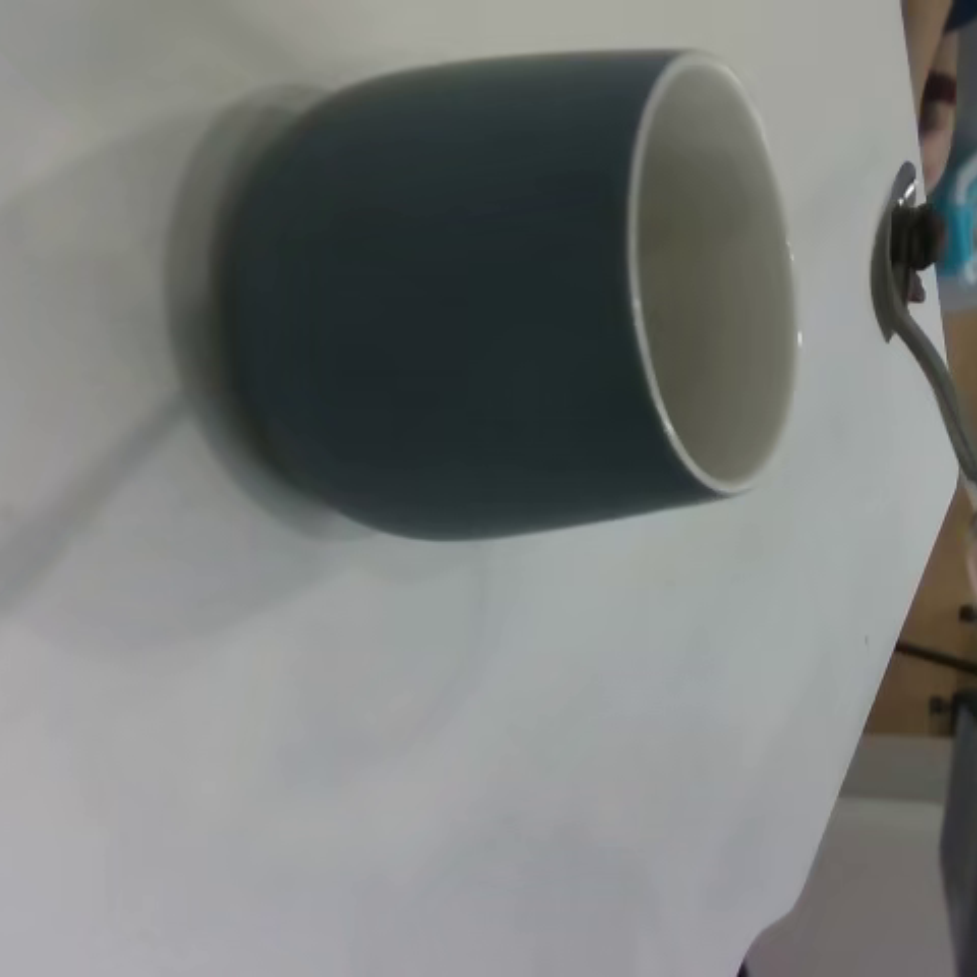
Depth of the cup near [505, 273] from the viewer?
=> 0.200 metres from the camera.
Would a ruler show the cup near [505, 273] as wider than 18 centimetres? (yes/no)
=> no
